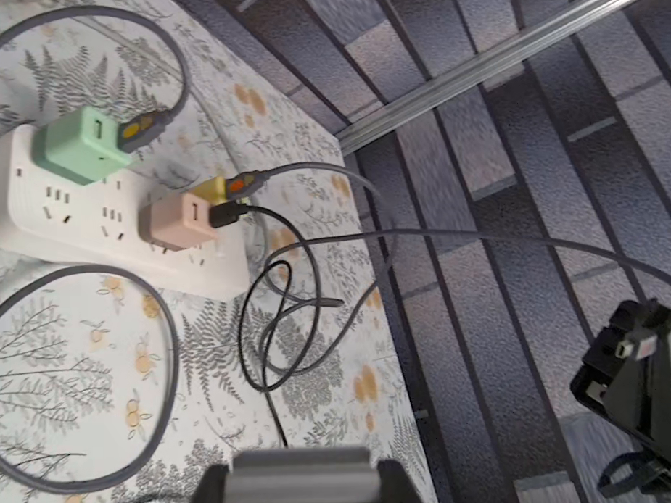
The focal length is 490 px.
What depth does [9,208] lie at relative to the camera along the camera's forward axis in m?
0.265

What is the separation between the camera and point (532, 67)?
889 millimetres

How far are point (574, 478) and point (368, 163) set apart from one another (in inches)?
23.54

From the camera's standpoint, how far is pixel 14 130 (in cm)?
28.2

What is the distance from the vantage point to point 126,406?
33.1 centimetres

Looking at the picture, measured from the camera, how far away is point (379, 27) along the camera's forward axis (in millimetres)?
776

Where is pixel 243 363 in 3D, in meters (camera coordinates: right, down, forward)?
(-0.087, 0.095, 0.457)

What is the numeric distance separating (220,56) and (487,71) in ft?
1.722

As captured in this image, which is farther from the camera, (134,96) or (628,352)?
(134,96)

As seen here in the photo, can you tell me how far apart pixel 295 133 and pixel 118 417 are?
21.11 inches

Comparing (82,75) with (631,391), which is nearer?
(631,391)

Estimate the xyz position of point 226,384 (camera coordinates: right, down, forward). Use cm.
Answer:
(-9.7, 10.7, 43.2)

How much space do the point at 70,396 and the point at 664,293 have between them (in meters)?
0.773

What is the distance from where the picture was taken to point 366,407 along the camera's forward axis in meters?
0.665

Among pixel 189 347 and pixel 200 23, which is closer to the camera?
pixel 189 347

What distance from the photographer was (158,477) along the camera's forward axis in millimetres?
337

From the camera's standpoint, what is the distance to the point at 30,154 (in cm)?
28.6

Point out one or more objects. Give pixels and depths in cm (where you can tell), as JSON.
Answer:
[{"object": "grey charging cable", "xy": [460, 235]}, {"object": "yellow charger", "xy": [212, 188], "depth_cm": 38.5}]
